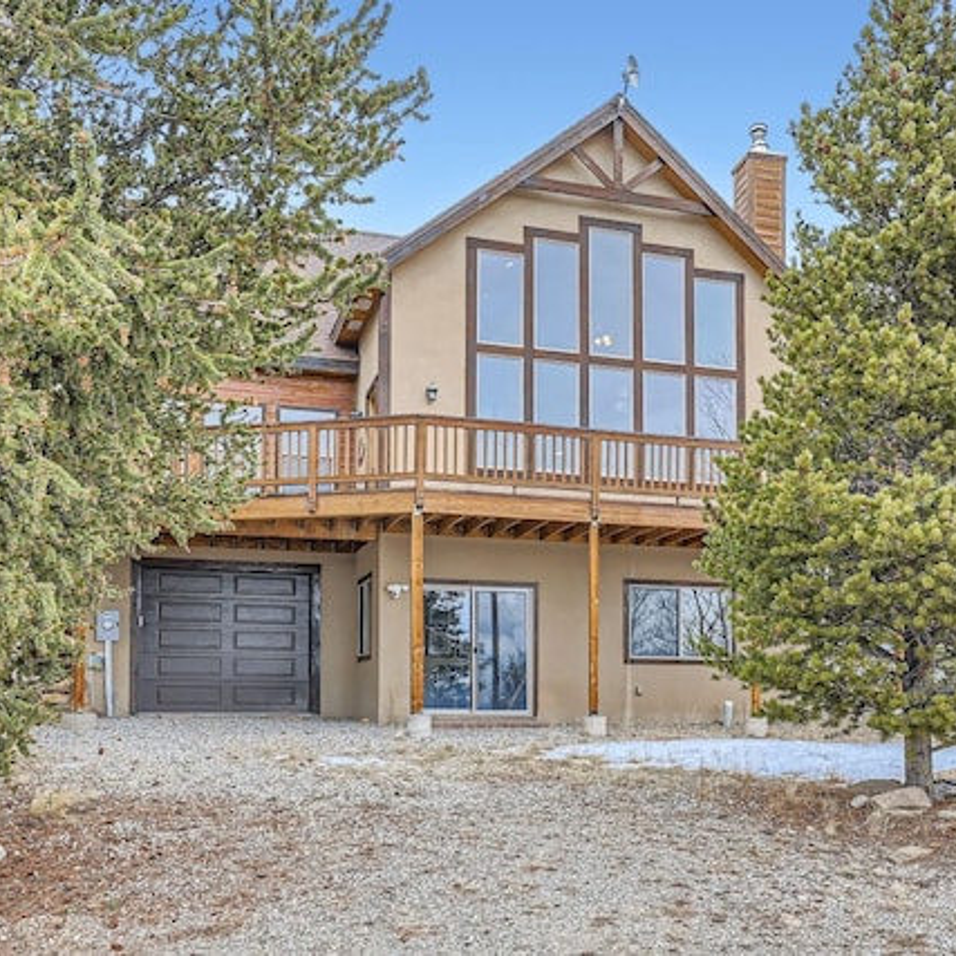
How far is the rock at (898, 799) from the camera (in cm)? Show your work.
Edge pixels: (871, 801), (931, 799)
Physical span ≈ 35.1 cm
Span in the image = √((931 − 871)² + (801 − 799)²) = 60 px
Focal length ≈ 1210 px
Depth = focal length × physical span ÷ span in the image = 1210 × 35.1 ÷ 60 = 707.9 cm
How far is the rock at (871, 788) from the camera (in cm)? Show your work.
Edge pixels: (845, 790), (902, 783)
Physical span ≈ 37.2 cm
Span in the image = √((902 − 845)² + (790 − 783)²) = 57 px
Depth = focal length × physical span ÷ span in the image = 1210 × 37.2 ÷ 57 = 789.7 cm
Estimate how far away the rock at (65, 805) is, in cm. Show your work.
Edge pixels: (29, 805), (90, 802)
Physical span ≈ 34.8 cm
Span in the image = √((90 − 29)² + (805 − 802)²) = 61 px
Depth = focal length × physical span ÷ span in the image = 1210 × 34.8 ÷ 61 = 690.3 cm
